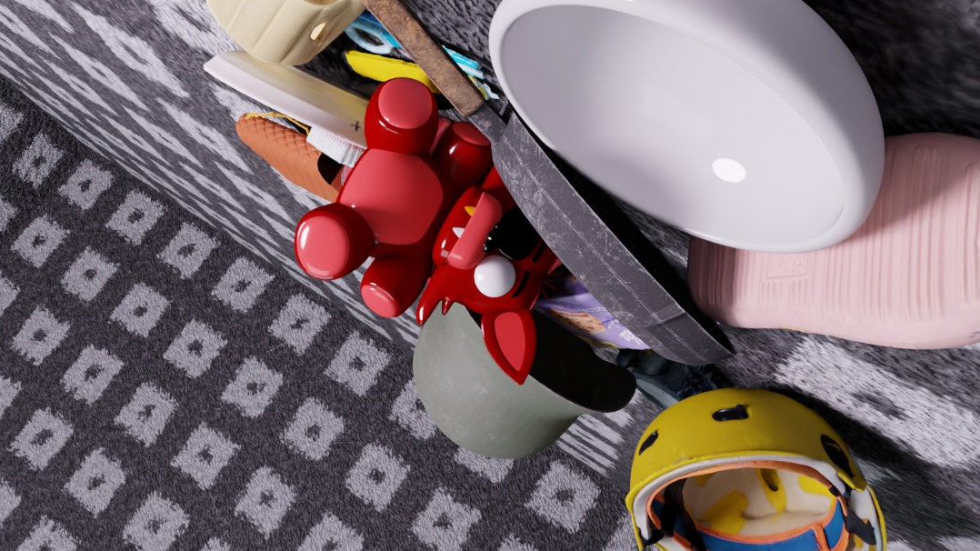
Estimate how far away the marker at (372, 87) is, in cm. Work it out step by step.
Opposite edges: (351, 88), (451, 105)
Real size parallel to the image plane ≈ 8.1 cm
Apparent size = √((451 − 351)² + (105 − 88)²) = 101 px
Focal length ≈ 830 px
Depth = focal length × real size / apparent size = 830 × 8.1 / 101 = 66.6 cm
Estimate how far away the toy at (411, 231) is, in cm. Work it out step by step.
Opposite edges: (297, 224), (533, 360)
Real size parallel to the image plane ≈ 19.9 cm
Apparent size = √((533 − 297)² + (360 − 224)²) = 272 px
Depth = focal length × real size / apparent size = 830 × 19.9 / 272 = 60.7 cm
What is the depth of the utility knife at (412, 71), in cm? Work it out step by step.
Opposite edges: (346, 62), (494, 94)
Real size parallel to the image plane ≈ 11.3 cm
Apparent size = √((494 − 346)² + (94 − 62)²) = 151 px
Depth = focal length × real size / apparent size = 830 × 11.3 / 151 = 62.1 cm
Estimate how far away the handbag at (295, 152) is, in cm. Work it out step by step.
Opposite edges: (242, 115), (338, 194)
Real size parallel to the image plane ≈ 13.8 cm
Apparent size = √((338 − 242)² + (194 − 115)²) = 124 px
Depth = focal length × real size / apparent size = 830 × 13.8 / 124 = 92.4 cm
